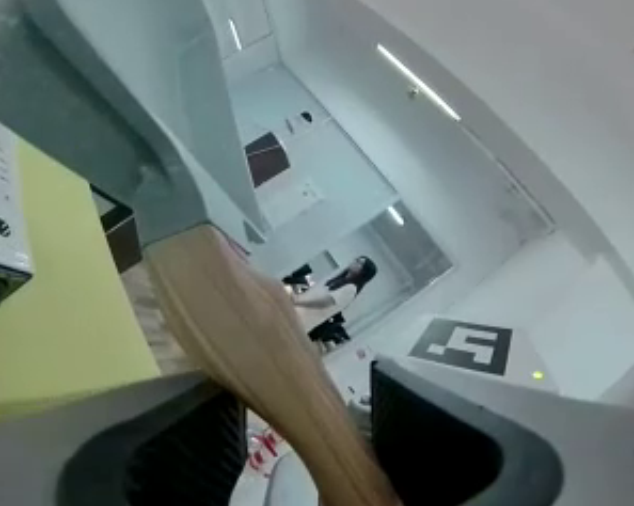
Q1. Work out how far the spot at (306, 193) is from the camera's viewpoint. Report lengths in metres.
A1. 3.47 m

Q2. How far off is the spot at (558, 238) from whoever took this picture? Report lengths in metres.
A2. 2.58 m

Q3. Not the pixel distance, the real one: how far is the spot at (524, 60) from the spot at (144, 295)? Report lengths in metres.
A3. 2.90 m

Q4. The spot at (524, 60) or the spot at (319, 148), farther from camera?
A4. The spot at (319, 148)

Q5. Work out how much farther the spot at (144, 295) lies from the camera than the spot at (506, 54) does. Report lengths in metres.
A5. 0.87 m

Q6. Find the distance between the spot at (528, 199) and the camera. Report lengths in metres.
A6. 2.94 m

